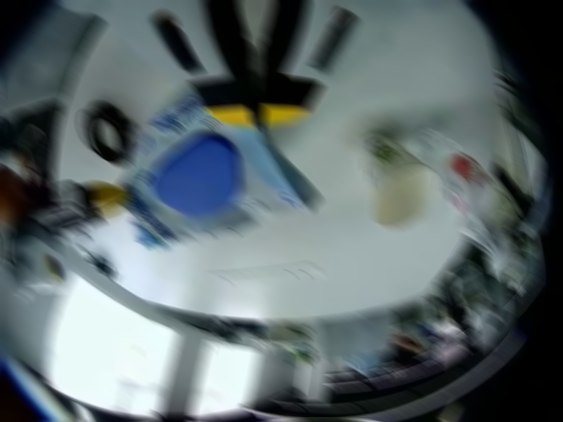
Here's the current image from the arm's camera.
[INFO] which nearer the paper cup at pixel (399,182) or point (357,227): The paper cup at pixel (399,182).
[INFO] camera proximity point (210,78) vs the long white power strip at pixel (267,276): Point (210,78).
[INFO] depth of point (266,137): 5 inches.
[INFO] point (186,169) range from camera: 6 inches.
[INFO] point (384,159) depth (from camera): 5 inches.
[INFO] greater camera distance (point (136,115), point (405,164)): Point (136,115).
